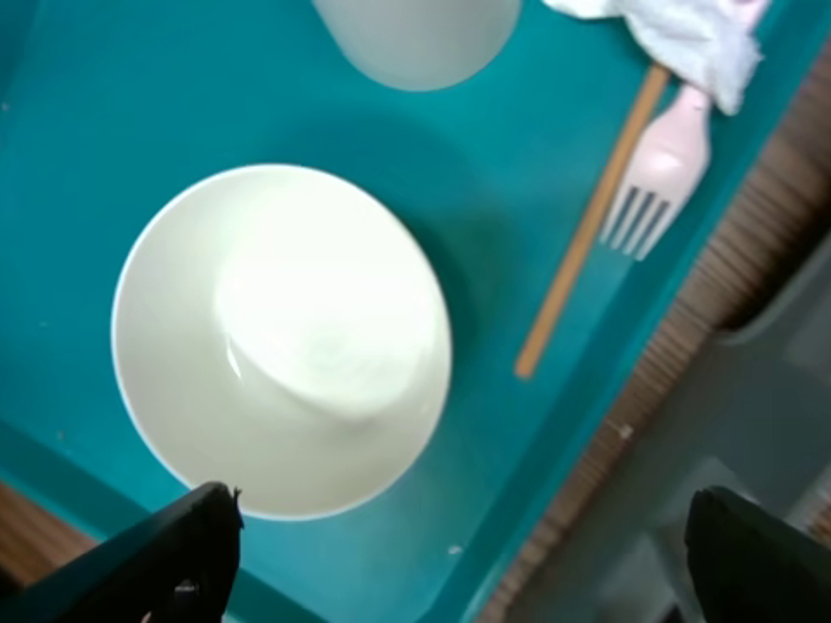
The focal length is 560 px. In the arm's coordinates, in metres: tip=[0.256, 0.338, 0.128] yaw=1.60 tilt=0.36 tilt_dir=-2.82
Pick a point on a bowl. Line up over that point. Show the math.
Bowl: pixel (281, 331)
Where the gripper would land: (499, 368)
Offset right in the picture ~ -0.092 m
Offset up in the picture ~ 0.014 m
Picture right, in the arm's axes = (cos(yaw), sin(yaw)) = (cos(1.60), sin(1.60)) = (-0.029, 1.000)
Picture up, in the arm's axes = (-sin(yaw), cos(yaw)) = (-1.000, -0.029)
Move = offset right * picture right + offset up * picture up = -0.092 * (-0.029, 1.000) + 0.014 * (-1.000, -0.029) = (-0.011, -0.092) m
New position = tip + move = (0.256, 0.338) + (-0.011, -0.092) = (0.245, 0.246) m
Length of the move = sqrt((-0.011)**2 + (-0.092)**2) = 0.093 m
Lined up to begin with (within 0.02 m)? 0.093 >= 0.02, so no
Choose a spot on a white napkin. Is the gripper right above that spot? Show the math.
White napkin: pixel (688, 33)
Where the gripper would land: (499, 368)
Offset right in the picture ~ 0.064 m
Offset up in the picture ~ 0.119 m
Picture right, in the arm's axes = (cos(yaw), sin(yaw)) = (cos(1.60), sin(1.60)) = (-0.029, 1.000)
Picture up, in the arm's axes = (-sin(yaw), cos(yaw)) = (-1.000, -0.029)
Move = offset right * picture right + offset up * picture up = 0.064 * (-0.029, 1.000) + 0.119 * (-1.000, -0.029) = (-0.121, 0.061) m
New position = tip + move = (0.256, 0.338) + (-0.121, 0.061) = (0.135, 0.399) m
Length of the move = sqrt((-0.121)**2 + 0.061**2) = 0.136 m
Lined up (within 0.02 m)? 0.136 >= 0.02, so no
